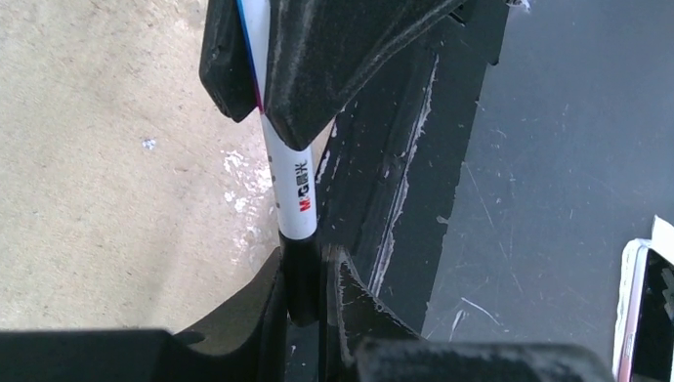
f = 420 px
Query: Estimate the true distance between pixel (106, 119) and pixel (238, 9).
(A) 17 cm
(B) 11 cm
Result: A
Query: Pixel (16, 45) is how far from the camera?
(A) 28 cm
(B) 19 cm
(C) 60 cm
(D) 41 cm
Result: B
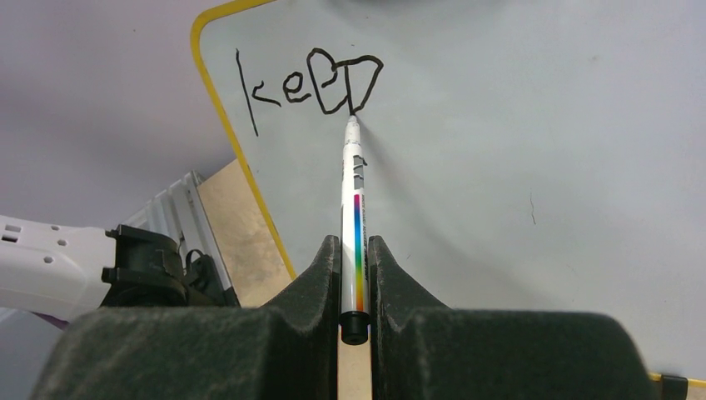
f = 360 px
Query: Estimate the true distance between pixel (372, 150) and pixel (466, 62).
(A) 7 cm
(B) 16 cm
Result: A
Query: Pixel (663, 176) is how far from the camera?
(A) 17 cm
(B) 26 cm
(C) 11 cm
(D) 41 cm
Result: A
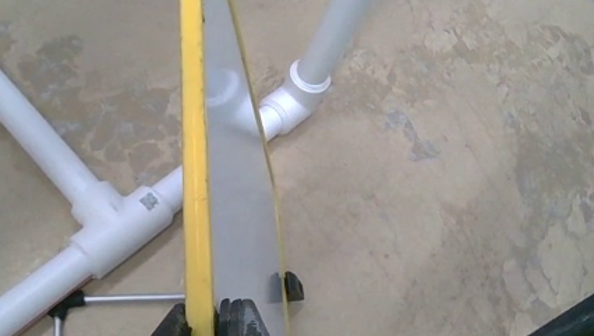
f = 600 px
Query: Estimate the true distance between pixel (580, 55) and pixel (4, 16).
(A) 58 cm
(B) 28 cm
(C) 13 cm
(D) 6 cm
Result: A
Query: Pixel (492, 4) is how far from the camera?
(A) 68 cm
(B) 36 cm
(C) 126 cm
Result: A
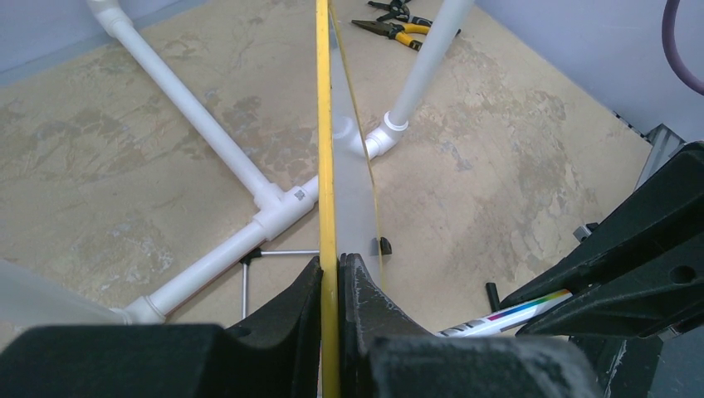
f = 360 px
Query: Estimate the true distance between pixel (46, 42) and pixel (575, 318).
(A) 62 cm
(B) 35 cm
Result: A
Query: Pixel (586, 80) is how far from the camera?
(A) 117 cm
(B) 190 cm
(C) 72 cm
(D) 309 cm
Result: C
